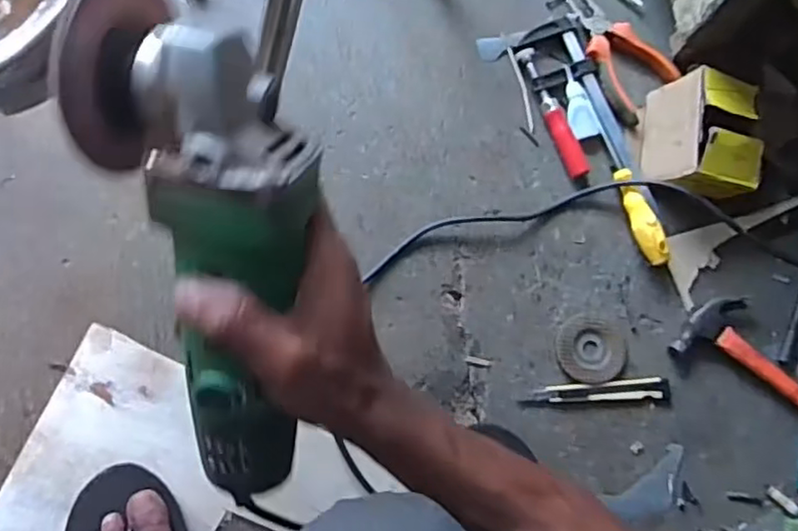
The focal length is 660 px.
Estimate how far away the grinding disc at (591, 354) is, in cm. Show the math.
Opposite edges: (555, 350), (627, 350)
Actual size across the view ≈ 7.6 cm
Size in pixels = 627 − 555 = 72 px
Distance from the camera = focal length × actual size ÷ size in pixels = 660 × 7.6 ÷ 72 = 69.7 cm
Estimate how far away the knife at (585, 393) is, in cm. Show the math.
Opposite edges: (520, 399), (670, 395)
Actual size across the view ≈ 15.5 cm
Size in pixels = √((670 − 520)² + (399 − 395)²) = 150 px
Distance from the camera = focal length × actual size ÷ size in pixels = 660 × 15.5 ÷ 150 = 68.2 cm
